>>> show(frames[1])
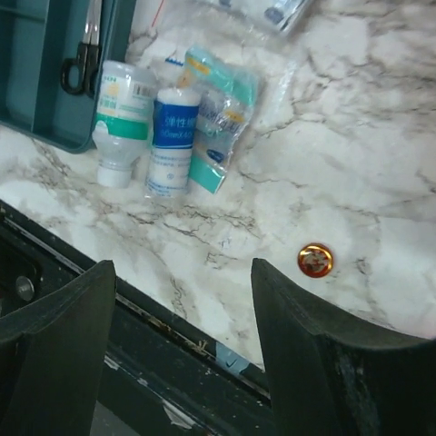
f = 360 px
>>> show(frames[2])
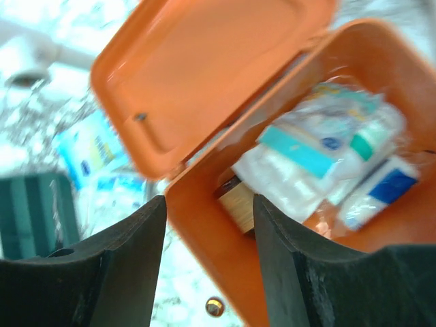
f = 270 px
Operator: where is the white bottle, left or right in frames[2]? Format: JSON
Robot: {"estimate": "right"}
